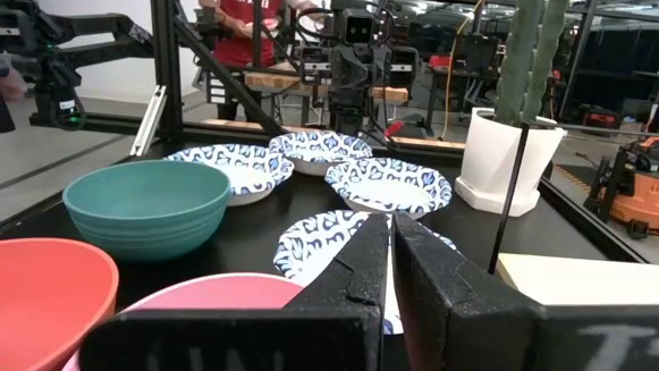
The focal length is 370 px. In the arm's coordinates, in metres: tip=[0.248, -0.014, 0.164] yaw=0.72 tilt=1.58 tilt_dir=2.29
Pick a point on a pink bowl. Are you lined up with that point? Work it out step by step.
Pink bowl: at (230, 291)
Where the gripper would land, going straight down: below the image
Gap right in the image ≈ -0.089 m
Gap up in the image ≈ 0.118 m
Image right, in the arm's axes = (cos(yaw), sin(yaw)) = (cos(0.72), sin(0.72)) = (0.752, 0.659)
Image up, in the arm's axes = (-sin(yaw), cos(yaw)) = (-0.659, 0.752)
Move = gap right * image right + gap up * image up = -0.089 * (0.752, 0.659) + 0.118 * (-0.659, 0.752) = (-0.145, 0.030) m
New position = tip + move = (0.248, -0.014) + (-0.145, 0.030) = (0.103, 0.016) m
Distance to move = sqrt((-0.145)^2 + 0.030^2) = 0.148 m
Lined up (within 0.02 m)? 0.148 >= 0.02, so no
